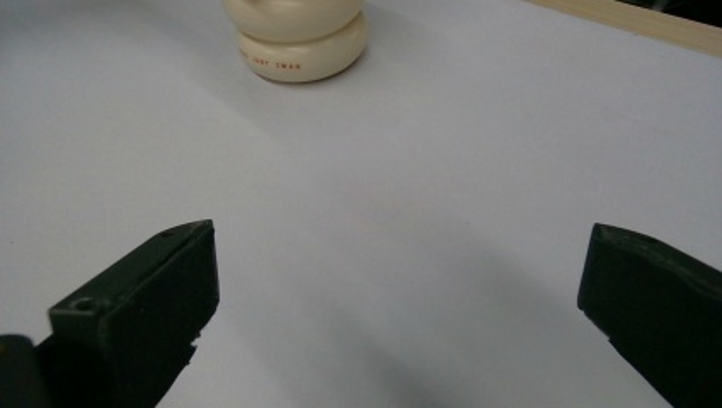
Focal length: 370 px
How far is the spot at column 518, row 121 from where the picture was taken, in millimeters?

It's about 247 millimeters away.

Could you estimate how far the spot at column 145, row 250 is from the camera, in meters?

Looks like 0.073 meters.

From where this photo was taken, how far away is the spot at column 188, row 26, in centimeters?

The depth is 34.4 centimeters.

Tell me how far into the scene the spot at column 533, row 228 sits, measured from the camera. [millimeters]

The depth is 197 millimeters.

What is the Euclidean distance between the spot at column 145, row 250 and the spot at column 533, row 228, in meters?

My estimate is 0.183 meters.

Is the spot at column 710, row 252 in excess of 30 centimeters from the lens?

No.

